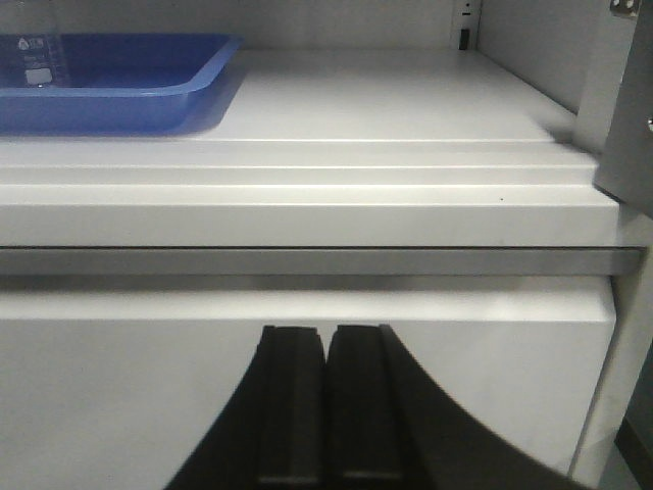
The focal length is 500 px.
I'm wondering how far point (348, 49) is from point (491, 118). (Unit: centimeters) ~31.9 cm
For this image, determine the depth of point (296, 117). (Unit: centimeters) ~37.2 cm
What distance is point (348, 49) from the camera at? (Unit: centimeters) ~63.3 cm
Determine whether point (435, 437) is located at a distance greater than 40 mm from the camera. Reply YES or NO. YES
